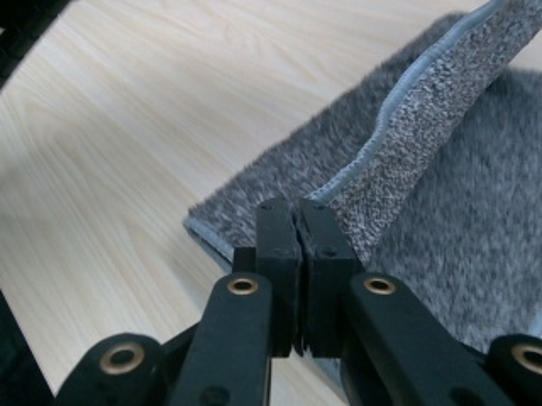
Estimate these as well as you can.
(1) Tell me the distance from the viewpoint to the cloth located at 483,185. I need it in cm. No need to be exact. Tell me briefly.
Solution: From where the picture was taken, the cloth located at 483,185 is about 21 cm away.
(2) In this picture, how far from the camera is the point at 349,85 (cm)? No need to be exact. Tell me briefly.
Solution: The point at 349,85 has a depth from the camera of 28 cm.
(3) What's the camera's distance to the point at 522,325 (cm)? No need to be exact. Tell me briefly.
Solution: Measured from the camera, the point at 522,325 is 16 cm away.
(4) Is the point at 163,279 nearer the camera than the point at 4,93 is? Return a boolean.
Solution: true
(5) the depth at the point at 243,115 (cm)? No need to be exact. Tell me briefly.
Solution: From the lens, the point at 243,115 is about 26 cm away.
